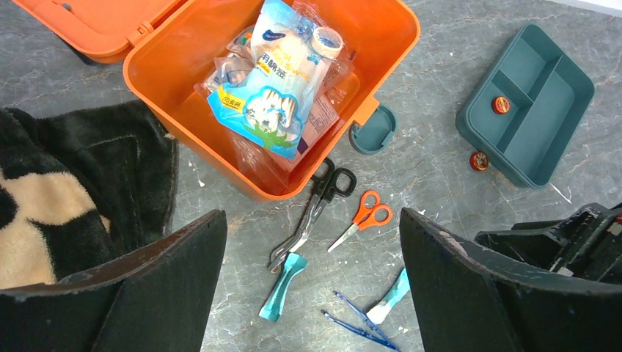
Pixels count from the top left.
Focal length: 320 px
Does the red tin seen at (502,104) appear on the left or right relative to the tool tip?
right
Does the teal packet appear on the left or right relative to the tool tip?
left
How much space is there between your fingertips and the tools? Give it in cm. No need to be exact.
22 centimetres
